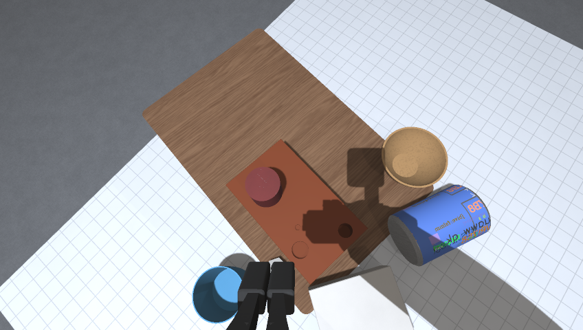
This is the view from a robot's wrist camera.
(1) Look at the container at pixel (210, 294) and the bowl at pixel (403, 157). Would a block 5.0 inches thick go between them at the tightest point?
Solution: Yes.
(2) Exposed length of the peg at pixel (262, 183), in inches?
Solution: 1.8
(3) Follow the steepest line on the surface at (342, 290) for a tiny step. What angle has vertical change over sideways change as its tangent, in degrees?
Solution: 0
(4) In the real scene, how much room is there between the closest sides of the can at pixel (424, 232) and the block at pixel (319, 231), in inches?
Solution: 1.3
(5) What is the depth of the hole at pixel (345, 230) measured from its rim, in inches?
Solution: 0.9
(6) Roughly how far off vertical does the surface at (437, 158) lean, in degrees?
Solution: 27
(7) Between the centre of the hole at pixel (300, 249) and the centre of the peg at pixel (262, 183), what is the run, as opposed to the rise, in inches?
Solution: 3.7
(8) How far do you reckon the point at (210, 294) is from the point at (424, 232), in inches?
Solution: 11.7
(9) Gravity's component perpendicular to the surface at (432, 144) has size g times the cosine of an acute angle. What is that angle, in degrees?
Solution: 65
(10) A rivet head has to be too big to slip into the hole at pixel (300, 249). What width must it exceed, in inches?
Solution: 0.9
